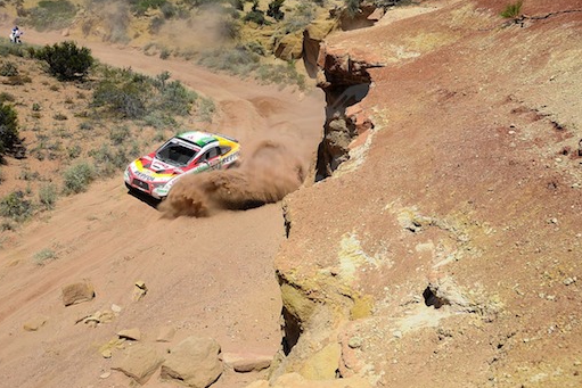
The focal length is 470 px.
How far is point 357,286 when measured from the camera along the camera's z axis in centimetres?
498

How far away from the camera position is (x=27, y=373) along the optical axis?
298 inches

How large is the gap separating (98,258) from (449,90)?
8.13 meters

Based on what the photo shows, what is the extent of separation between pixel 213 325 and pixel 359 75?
5.59m

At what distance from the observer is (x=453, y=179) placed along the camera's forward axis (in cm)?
578

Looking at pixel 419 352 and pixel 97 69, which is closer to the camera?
pixel 419 352

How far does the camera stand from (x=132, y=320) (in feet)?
29.0

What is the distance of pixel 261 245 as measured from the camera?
36.4 ft

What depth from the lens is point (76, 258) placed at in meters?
10.5

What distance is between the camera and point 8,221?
11524 mm

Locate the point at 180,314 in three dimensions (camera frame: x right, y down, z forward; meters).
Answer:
(-2.14, 2.31, 9.03)

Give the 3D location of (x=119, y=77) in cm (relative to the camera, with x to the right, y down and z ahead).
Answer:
(-873, -590, 2292)

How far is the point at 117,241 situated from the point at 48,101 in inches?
420

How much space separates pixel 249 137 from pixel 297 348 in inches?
551

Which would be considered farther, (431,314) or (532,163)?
(532,163)

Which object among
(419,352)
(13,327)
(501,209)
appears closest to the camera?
(419,352)

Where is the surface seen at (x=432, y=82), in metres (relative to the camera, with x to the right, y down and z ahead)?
(2.35, -1.90, 8.21)

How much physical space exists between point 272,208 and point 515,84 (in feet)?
22.9

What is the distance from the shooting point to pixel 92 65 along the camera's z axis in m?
23.7

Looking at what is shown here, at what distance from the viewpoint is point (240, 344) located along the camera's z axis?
326 inches

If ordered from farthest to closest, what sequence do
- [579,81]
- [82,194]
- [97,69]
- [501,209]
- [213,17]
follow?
[213,17] → [97,69] → [82,194] → [579,81] → [501,209]

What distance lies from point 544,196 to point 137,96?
1799 cm

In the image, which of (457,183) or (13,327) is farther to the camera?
(13,327)
